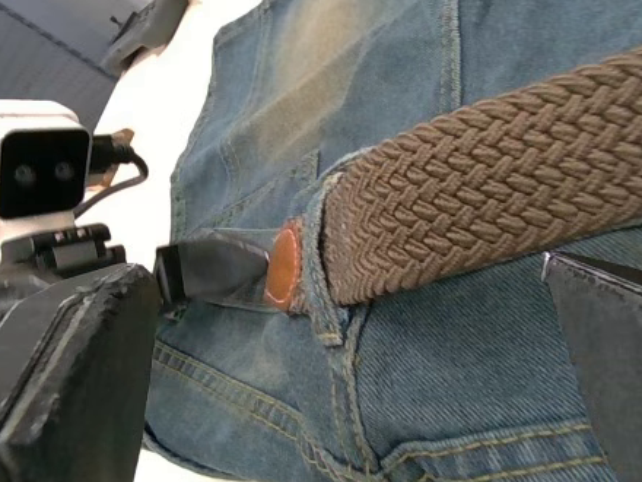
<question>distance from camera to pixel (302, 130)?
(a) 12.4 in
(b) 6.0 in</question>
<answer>a</answer>
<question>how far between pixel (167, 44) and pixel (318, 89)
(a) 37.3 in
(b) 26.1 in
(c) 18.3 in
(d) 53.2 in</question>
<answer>c</answer>
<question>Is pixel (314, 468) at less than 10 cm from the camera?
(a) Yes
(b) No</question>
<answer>b</answer>
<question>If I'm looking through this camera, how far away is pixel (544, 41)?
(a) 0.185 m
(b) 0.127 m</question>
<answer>a</answer>
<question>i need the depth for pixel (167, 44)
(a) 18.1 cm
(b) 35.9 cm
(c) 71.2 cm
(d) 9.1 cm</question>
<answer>c</answer>
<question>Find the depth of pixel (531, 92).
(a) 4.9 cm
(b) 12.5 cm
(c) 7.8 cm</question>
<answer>b</answer>
